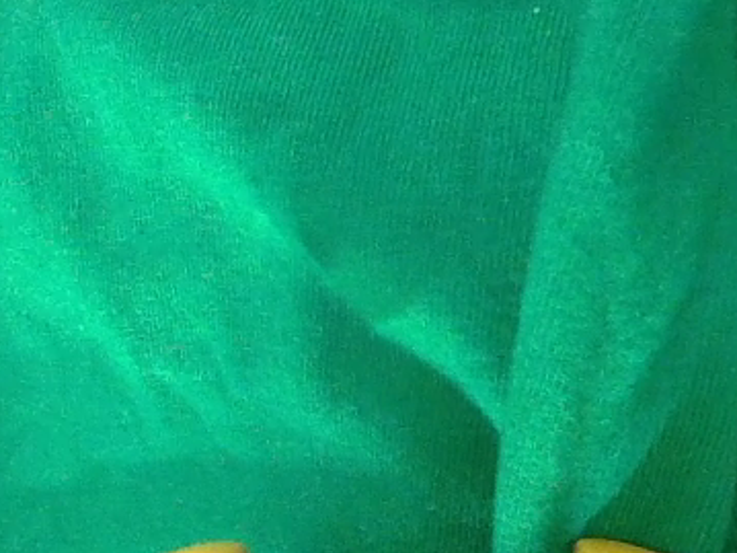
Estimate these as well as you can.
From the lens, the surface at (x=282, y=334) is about 10.8 centimeters away.
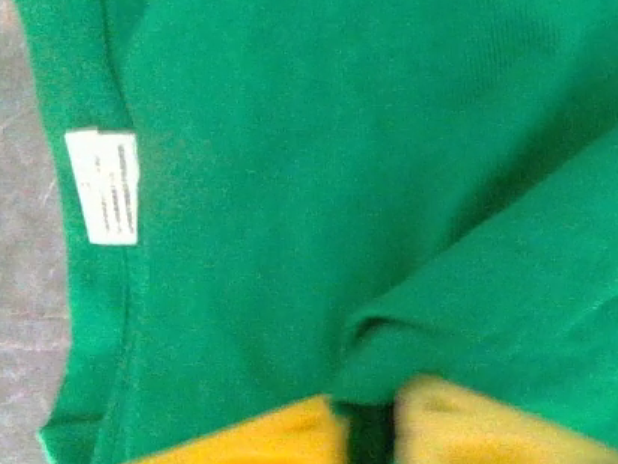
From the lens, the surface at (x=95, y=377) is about 18.4 centimeters away.
